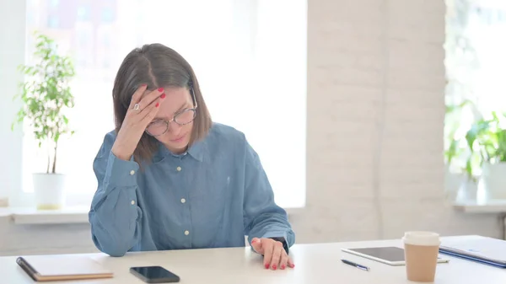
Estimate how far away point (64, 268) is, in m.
1.393
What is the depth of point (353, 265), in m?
1.542
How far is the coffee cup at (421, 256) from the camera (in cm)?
137.4
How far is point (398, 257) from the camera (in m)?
1.689
